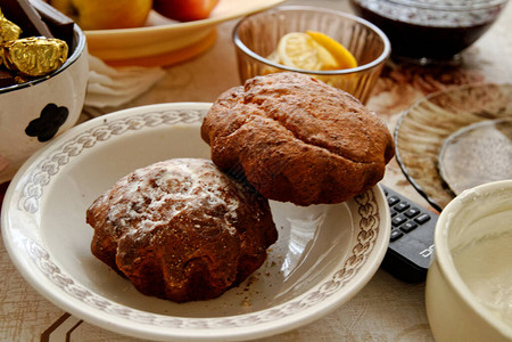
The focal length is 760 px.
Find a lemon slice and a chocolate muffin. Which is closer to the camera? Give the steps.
Lemon slice: at (305, 53), depth ≈ 47.5 cm
Chocolate muffin: at (297, 139), depth ≈ 34.7 cm
Comparison: 34.7 < 47.5
Closer to the camera: chocolate muffin
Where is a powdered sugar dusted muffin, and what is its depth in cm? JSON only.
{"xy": [182, 229], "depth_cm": 33.9}
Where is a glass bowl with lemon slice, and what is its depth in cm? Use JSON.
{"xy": [313, 47], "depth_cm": 48.0}
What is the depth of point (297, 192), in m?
0.346
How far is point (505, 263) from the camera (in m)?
0.346
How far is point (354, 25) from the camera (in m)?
0.523
